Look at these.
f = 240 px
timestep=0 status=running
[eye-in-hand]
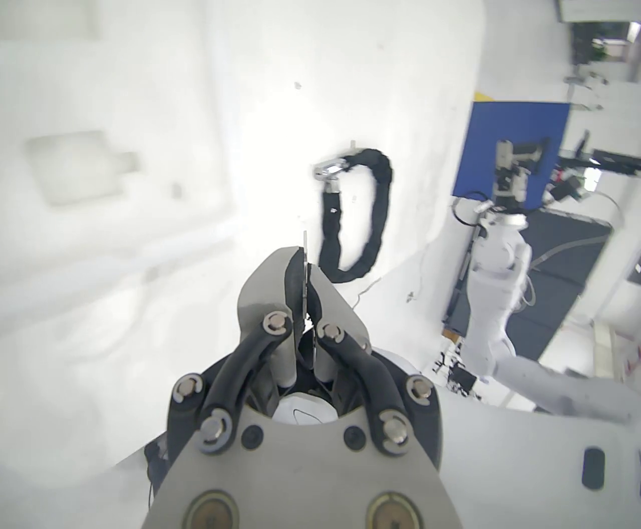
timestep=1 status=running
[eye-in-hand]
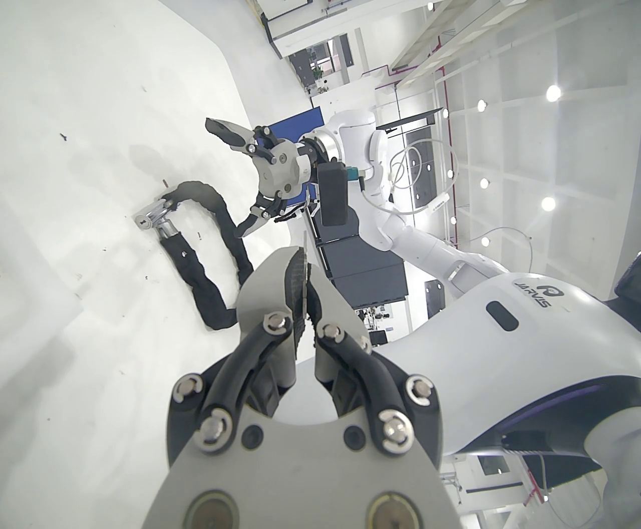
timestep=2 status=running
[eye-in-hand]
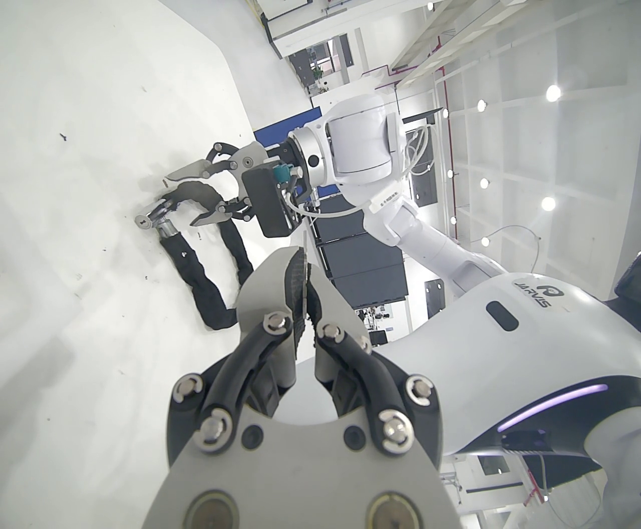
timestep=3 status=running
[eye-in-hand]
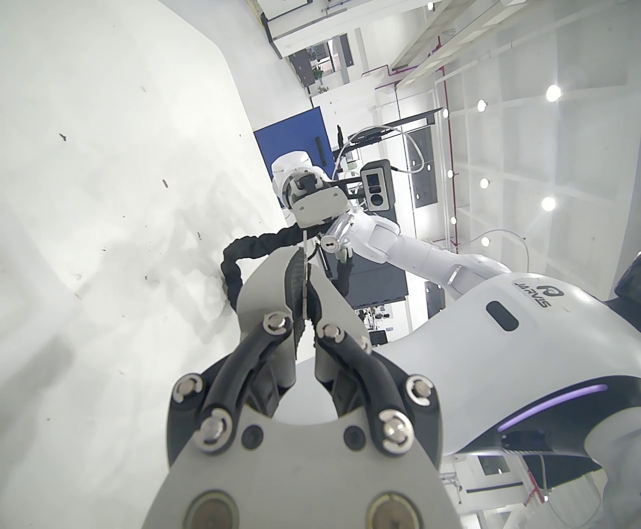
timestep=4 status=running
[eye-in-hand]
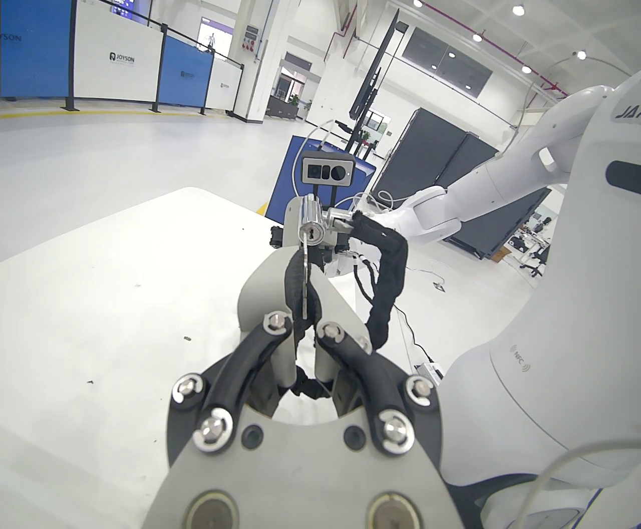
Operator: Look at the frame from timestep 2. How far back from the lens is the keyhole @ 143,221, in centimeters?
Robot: 25.0 centimeters
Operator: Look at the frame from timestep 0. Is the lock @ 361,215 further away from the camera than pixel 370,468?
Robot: Yes
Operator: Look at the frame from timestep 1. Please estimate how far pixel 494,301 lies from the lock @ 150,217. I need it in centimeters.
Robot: 52.3 centimeters
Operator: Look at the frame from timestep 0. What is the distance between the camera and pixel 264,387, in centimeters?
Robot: 8.2 centimeters
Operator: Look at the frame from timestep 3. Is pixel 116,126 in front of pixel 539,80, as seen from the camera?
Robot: Yes
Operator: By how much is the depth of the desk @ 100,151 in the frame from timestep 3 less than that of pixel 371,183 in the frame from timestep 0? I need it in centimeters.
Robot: 18.1 centimeters
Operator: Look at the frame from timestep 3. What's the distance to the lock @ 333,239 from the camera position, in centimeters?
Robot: 21.8 centimeters
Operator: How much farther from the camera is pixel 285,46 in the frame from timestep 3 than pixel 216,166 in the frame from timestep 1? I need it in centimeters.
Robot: 422.3 centimeters
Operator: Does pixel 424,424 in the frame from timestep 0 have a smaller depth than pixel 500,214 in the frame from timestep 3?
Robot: Yes
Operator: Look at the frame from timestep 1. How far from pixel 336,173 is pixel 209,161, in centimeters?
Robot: 29.5 centimeters
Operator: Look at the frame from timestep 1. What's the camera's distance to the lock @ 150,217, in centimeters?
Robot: 25.3 centimeters
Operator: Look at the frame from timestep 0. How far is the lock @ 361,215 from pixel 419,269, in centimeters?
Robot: 255.7 centimeters
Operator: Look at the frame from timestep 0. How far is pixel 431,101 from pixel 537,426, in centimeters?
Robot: 59.9 centimeters
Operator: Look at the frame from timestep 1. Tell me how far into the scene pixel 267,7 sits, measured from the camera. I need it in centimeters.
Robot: 406.2 centimeters
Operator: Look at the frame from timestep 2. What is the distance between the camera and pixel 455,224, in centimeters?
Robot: 626.5 centimeters
